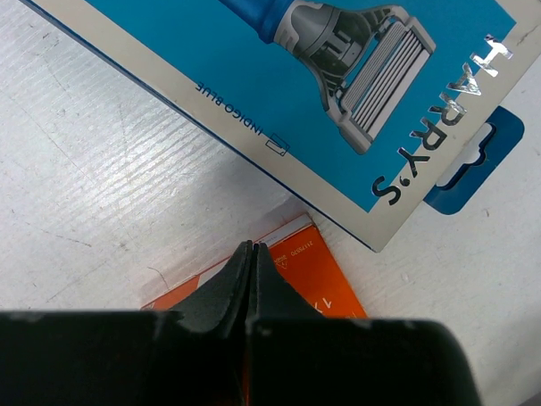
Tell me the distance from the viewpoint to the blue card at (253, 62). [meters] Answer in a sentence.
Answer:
The camera sees the blue card at (253, 62) at a depth of 0.126 m.
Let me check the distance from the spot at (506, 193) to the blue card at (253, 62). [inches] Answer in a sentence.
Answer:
In the real scene, the spot at (506, 193) and the blue card at (253, 62) are separated by 5.9 in, point to point.
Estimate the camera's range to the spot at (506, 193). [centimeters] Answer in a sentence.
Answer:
The camera is separated from the spot at (506, 193) by 18.3 cm.
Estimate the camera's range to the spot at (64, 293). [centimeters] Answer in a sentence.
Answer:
Seen from the camera, the spot at (64, 293) lies at a depth of 17.2 cm.
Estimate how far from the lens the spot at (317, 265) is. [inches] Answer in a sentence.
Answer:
The range from the camera to the spot at (317, 265) is 6.3 in.
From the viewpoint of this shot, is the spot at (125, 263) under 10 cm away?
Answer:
Nope.
